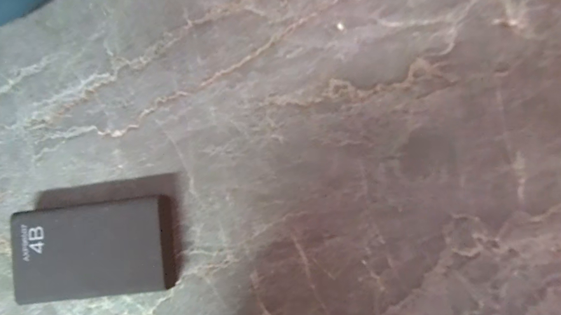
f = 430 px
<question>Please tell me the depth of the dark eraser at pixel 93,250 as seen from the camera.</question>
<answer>5 inches.</answer>
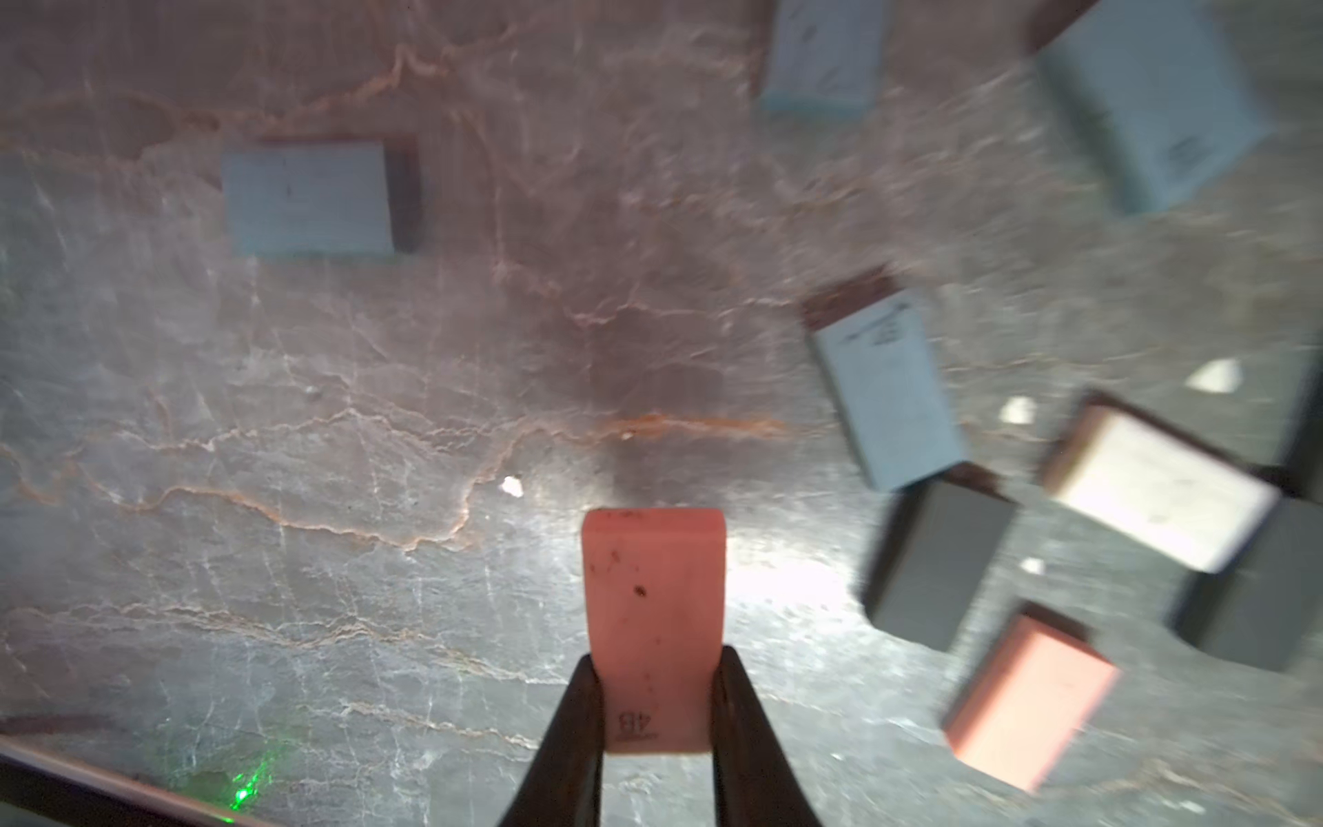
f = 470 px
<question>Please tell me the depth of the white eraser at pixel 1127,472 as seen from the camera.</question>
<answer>5 inches.</answer>
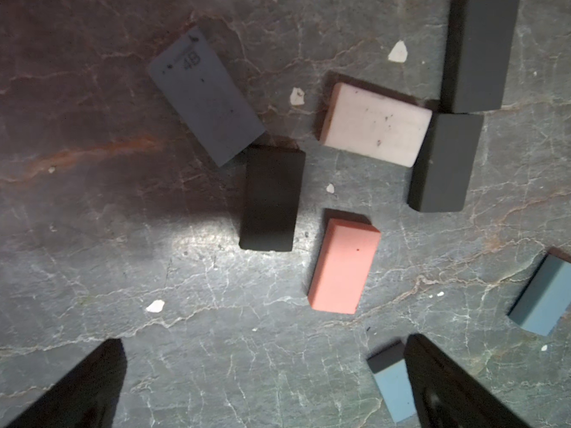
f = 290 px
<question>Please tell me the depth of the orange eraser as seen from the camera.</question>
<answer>5 inches.</answer>
